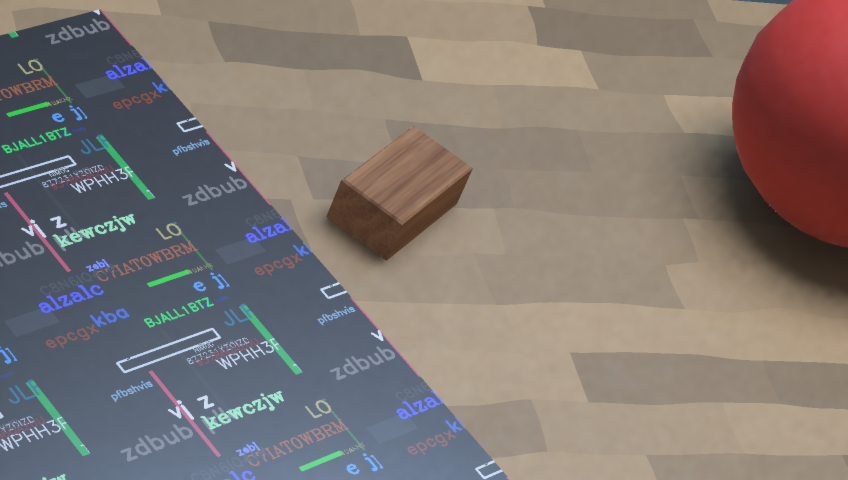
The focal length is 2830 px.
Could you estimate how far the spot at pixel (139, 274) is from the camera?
Looks like 27.6 in.
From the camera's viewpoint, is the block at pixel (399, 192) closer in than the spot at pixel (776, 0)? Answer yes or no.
Yes
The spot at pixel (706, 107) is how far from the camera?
Roughly 34.4 in from the viewpoint.
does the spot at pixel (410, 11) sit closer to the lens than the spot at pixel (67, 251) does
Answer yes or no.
No
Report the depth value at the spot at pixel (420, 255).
About 30.9 in from the camera.
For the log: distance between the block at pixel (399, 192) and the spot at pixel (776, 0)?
Roughly 13.3 in.
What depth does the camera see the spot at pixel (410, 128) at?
Roughly 31.4 in.
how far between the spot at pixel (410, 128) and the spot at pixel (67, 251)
Around 5.3 in.
